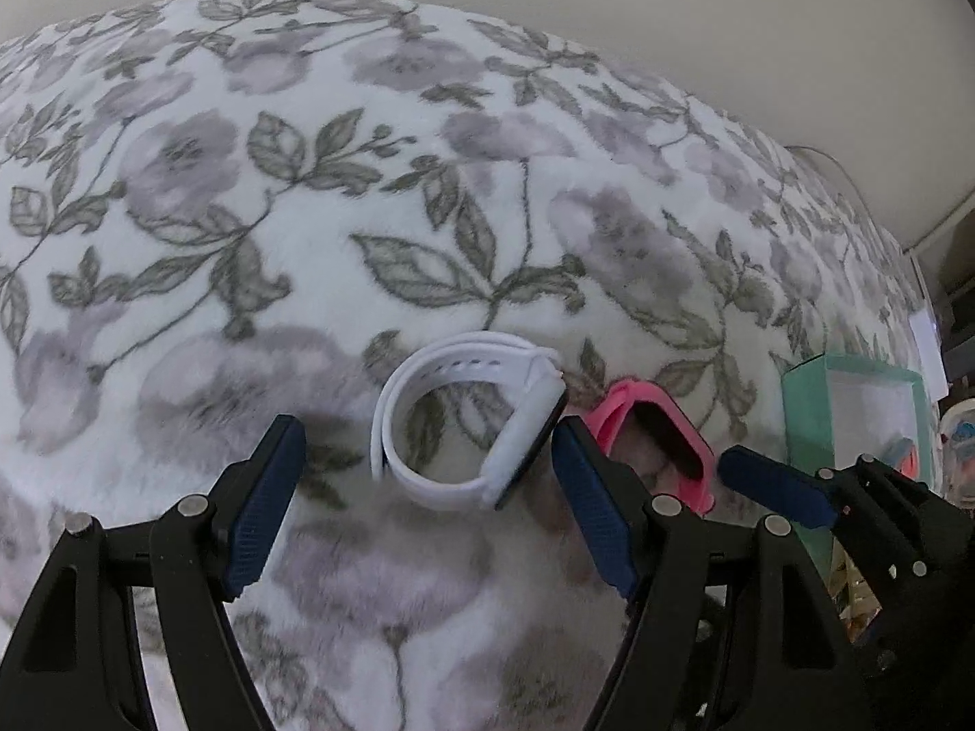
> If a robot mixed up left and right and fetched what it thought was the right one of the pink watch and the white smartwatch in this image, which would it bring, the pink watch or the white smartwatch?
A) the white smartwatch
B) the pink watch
A
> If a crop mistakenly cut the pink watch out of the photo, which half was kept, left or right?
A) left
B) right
A
